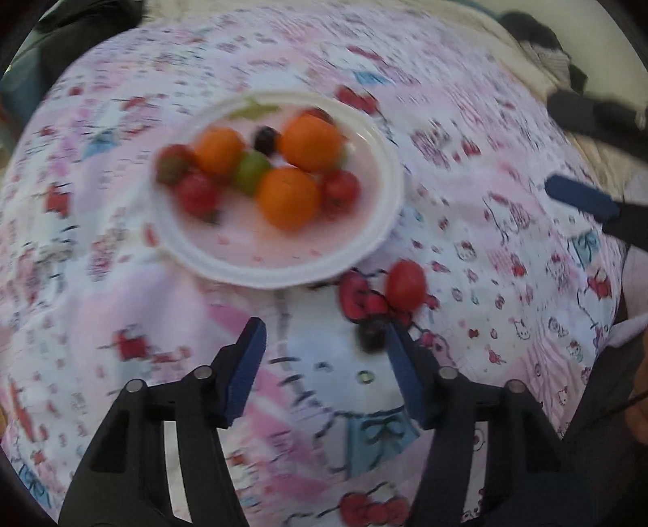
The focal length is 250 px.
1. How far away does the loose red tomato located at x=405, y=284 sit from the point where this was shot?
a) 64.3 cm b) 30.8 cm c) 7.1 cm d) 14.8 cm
d
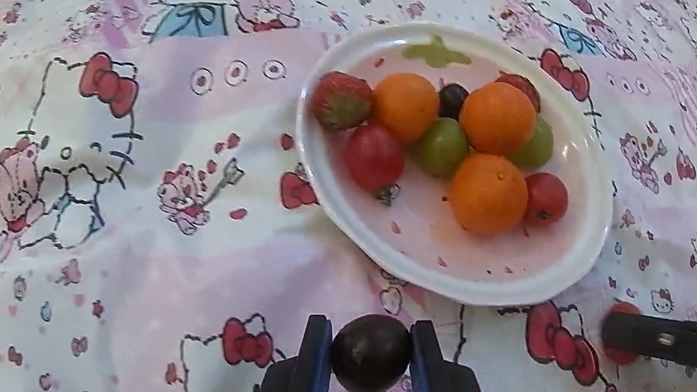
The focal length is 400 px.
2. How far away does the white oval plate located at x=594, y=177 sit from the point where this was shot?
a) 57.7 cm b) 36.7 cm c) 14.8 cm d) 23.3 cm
d
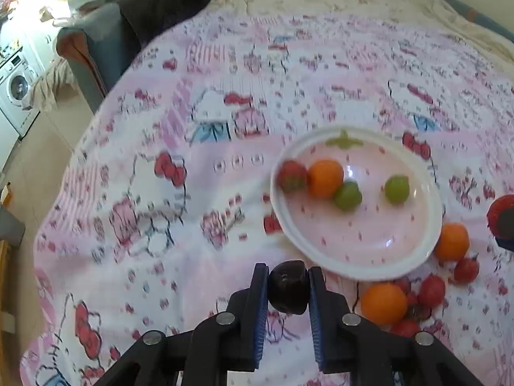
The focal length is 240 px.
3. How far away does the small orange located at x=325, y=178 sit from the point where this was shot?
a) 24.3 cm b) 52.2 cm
a
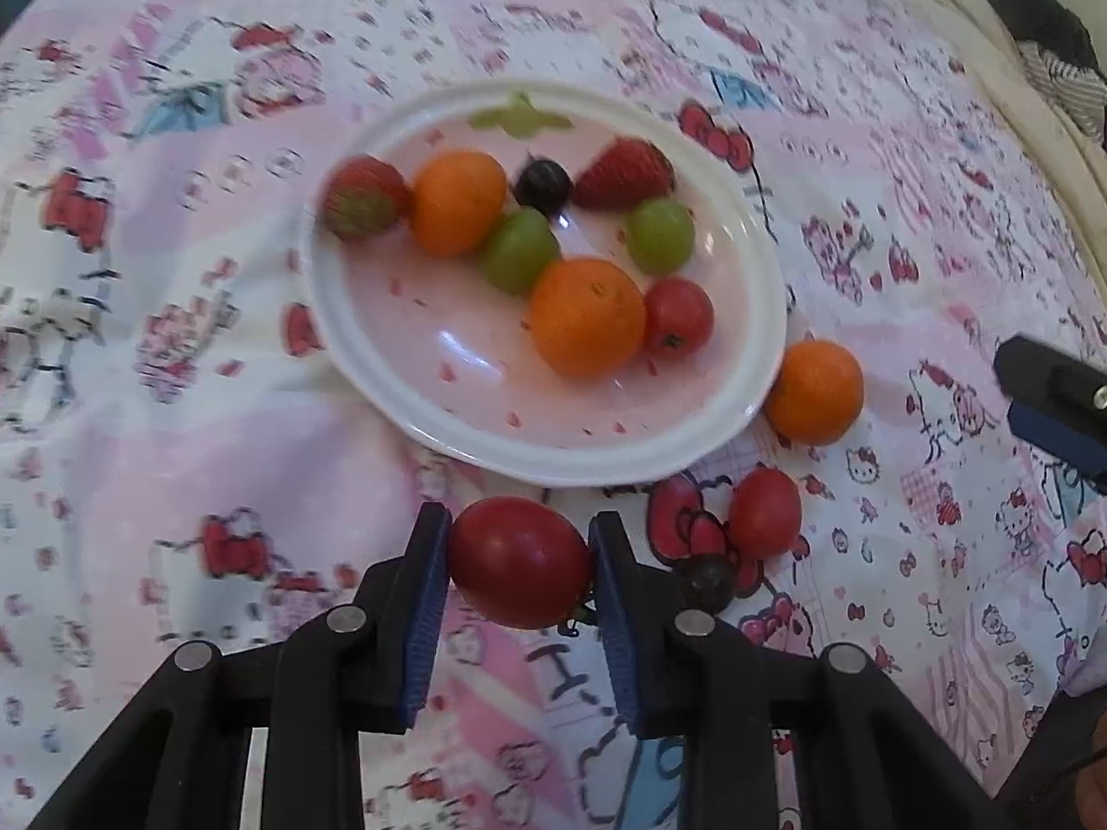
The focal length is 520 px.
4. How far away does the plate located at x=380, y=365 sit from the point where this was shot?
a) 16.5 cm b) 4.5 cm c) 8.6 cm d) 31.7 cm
a
